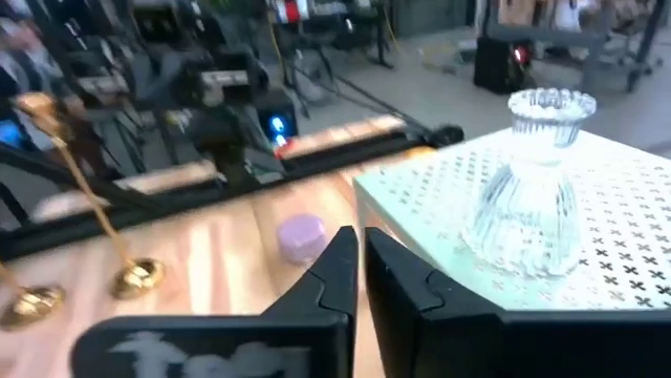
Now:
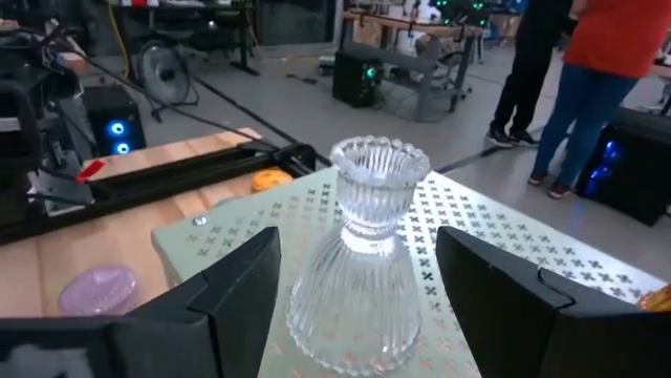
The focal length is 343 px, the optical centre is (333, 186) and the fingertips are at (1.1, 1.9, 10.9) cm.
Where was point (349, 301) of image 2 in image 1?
[519, 219]
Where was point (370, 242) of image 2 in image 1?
[540, 168]
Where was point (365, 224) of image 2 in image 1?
[535, 155]
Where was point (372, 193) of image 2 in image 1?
[543, 128]
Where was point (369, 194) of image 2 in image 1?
[540, 130]
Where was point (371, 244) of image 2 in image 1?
[541, 170]
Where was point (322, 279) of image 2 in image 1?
[493, 204]
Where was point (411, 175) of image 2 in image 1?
[579, 112]
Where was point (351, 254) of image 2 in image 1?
[523, 181]
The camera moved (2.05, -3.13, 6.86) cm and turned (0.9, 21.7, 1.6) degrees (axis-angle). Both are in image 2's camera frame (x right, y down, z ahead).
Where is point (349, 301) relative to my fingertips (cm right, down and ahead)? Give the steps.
Same point in image 1: (519, 219)
Lens distortion: small
Without the rotation = (519, 219) rotated by (-0.9, -21.7, -1.6) degrees = (375, 217)
Parallax in y = 217 - 301 = -84 px
Pixels from centre = 217 - 186 = 31 px
Depth = (focal length * move down - pixels from centre * move ahead) / parallax = (343 * (-3.13) - 31 * 6.86) / (-84) = (-1073.59 - 212.66) / (-84) = -1286.25 / (-84) = 15.3 cm
Right of the camera = (x - centre x) * depth / focal length = (349 - 333) * 15.3 / 343 = 0.7 cm
Down from the camera = (y - centre y) * depth / focal length = (301 - 186) * 15.3 / 343 = 5.1 cm
Offset = (right, down, depth) - fingertips = (0.7, 5.1, 15.3) - (1.1, 1.9, 10.9) = (-0.4, 3.2, 4.4) cm
Between the fingers? no
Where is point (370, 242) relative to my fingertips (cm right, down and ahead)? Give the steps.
Same point in image 1: (540, 168)
Lens distortion: small
Without the rotation = (540, 168) rotated by (-0.9, -21.7, -1.6) degrees = (389, 172)
Parallax in y = 172 - 242 = -70 px
Pixels from centre = 172 - 186 = -14 px
Depth = (focal length * move down - pixels from centre * move ahead) / parallax = (343 * (-3.13) - (-14) * 6.86) / (-70) = (-1073.59 - (-96.04)) / (-70) = -977.55 / (-70) = 14.0 cm
Right of the camera = (x - centre x) * depth / focal length = (370 - 333) * 14.0 / 343 = 1.5 cm
Down from the camera = (y - centre y) * depth / focal length = (242 - 186) * 14.0 / 343 = 2.3 cm
Offset = (right, down, depth) - fingertips = (1.5, 2.3, 14.0) - (1.1, 1.9, 10.9) = (0.4, 0.4, 3.1) cm
Between the fingers? no
